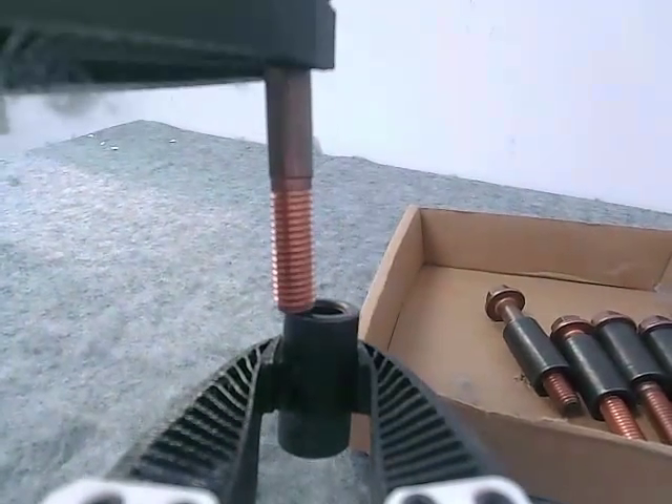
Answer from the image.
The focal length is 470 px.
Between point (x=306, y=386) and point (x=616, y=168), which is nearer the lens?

Point (x=306, y=386).

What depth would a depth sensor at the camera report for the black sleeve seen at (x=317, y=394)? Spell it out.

Eleven centimetres.

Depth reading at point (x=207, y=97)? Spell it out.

Fifty-seven centimetres.

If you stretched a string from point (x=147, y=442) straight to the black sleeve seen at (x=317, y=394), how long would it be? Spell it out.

Four centimetres.

